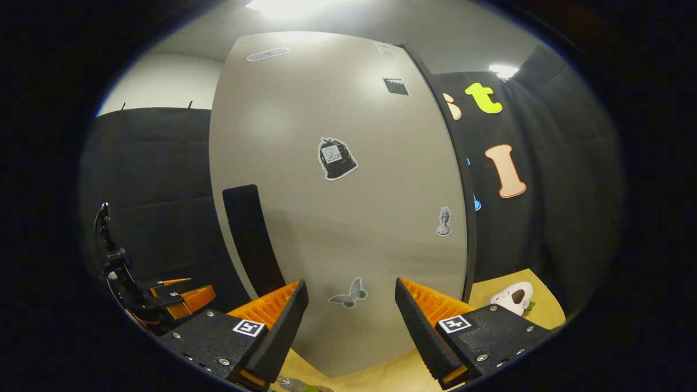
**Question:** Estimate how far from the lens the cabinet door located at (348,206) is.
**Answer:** 202 millimetres.

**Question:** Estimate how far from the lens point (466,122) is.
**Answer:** 741 millimetres.

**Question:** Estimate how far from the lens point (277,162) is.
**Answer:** 174 millimetres.

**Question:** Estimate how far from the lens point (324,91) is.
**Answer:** 196 millimetres.

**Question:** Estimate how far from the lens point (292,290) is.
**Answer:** 123 millimetres.

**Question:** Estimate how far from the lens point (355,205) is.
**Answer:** 205 millimetres.

